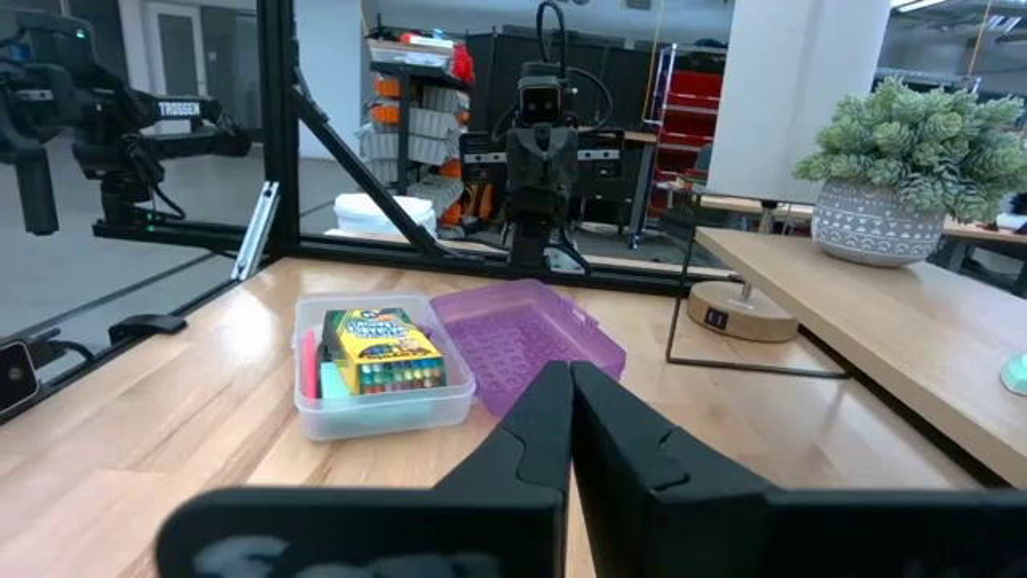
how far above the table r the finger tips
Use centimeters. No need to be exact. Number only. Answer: 19
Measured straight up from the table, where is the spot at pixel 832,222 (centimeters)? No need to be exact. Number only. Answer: 17
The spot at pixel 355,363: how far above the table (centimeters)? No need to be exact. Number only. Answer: 4
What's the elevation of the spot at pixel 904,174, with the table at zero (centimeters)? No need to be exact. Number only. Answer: 22
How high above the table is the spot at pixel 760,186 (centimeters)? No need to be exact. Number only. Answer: 18
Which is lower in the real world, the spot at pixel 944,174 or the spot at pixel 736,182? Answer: spot at pixel 736,182
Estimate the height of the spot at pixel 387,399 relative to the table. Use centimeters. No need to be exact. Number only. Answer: 3
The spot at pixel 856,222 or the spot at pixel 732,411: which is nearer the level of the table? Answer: spot at pixel 732,411
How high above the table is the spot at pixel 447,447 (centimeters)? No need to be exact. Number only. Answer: 0
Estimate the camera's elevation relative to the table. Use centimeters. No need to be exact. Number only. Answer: 24
